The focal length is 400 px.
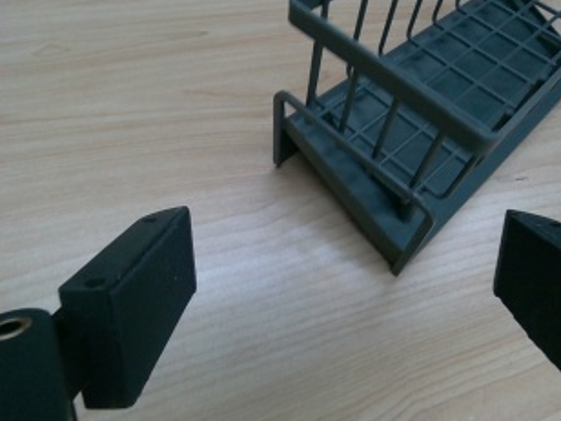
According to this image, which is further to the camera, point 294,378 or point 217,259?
point 217,259

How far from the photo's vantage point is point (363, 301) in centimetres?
19.7

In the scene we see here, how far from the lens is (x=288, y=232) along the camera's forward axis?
214 millimetres

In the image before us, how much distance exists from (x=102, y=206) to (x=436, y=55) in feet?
0.727

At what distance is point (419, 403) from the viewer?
6.86 inches

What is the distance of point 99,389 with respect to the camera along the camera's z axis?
7.1 centimetres

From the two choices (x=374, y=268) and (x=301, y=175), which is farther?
(x=301, y=175)

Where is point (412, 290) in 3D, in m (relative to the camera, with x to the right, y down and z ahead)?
(0.069, 0.042, 0.201)

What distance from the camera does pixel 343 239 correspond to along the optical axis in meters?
0.213

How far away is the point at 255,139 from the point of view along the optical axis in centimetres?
24.4

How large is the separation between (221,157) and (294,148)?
4.3 cm

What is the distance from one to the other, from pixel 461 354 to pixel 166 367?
138 millimetres

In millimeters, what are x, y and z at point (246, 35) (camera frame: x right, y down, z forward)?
(-25, -130, 294)

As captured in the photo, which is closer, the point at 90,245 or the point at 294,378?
the point at 294,378

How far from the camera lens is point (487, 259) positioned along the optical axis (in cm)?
21.1

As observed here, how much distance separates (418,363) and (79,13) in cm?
32.3

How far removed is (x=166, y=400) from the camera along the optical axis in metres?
0.172
